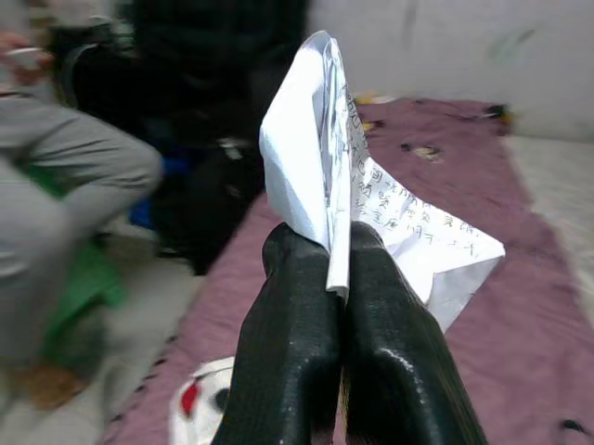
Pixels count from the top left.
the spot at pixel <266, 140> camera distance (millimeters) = 90
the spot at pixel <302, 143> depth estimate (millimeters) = 87
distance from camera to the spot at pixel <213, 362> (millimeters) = 501
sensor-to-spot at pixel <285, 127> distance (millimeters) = 89
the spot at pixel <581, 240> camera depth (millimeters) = 766
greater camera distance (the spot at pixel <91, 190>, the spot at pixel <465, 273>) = spot at pixel <91, 190>
